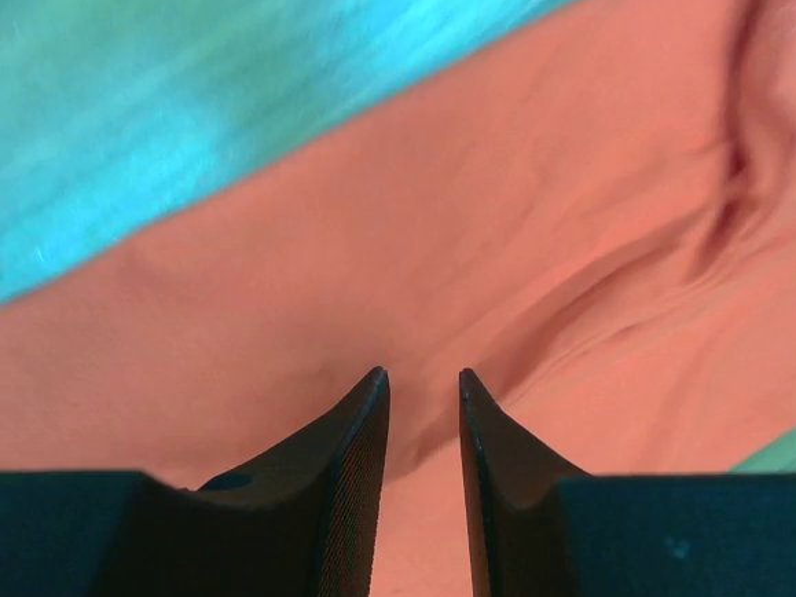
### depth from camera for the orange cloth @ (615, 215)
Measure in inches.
The camera sees the orange cloth at a depth of 7.4in.

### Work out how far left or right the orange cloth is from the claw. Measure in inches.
To be in line with the orange cloth, the fingertips should slide 2.6in to the right.

